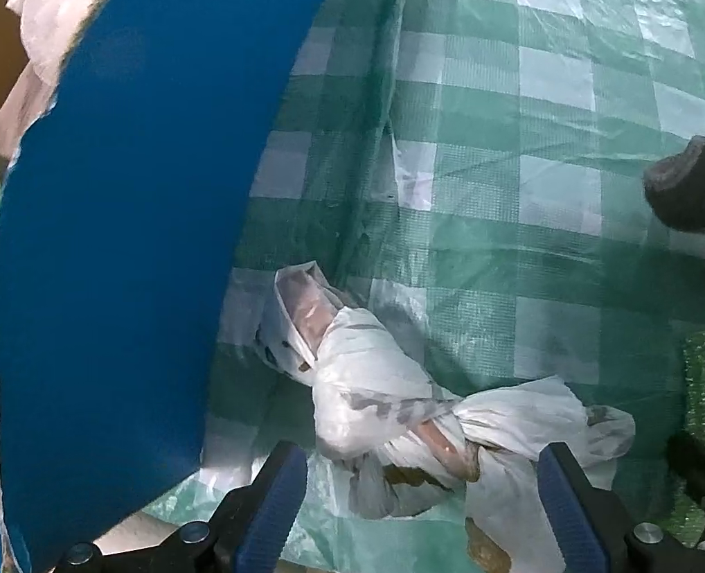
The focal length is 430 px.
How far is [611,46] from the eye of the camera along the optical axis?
0.517 ft

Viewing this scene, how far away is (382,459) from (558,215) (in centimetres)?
11.3

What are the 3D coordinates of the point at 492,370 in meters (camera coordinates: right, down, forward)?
(0.051, 0.031, 0.148)

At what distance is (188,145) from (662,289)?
18.2 centimetres

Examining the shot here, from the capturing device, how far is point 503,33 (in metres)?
0.165

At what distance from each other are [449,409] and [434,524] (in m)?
0.056

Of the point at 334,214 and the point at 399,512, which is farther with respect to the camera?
the point at 334,214

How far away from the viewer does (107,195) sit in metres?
0.083

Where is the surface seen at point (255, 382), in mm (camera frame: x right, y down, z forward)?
(-39, 36, 160)

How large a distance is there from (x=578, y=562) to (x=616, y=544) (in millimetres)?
11

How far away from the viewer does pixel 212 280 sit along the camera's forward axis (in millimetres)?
152

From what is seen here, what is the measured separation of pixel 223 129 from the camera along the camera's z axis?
0.432 feet

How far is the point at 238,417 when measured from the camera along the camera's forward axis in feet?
0.522

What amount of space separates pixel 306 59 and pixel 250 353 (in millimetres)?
131

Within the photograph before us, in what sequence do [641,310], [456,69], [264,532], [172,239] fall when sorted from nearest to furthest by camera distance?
[264,532], [172,239], [641,310], [456,69]

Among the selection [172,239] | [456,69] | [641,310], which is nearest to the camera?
[172,239]

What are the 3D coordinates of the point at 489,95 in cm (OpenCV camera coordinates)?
(5.5, -8.3, 16.2)

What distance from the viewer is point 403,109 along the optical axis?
166 mm

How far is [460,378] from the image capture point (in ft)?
0.491

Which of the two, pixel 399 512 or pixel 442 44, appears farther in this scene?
pixel 442 44

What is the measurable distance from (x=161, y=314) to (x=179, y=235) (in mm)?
24

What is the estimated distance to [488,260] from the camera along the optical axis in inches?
6.05
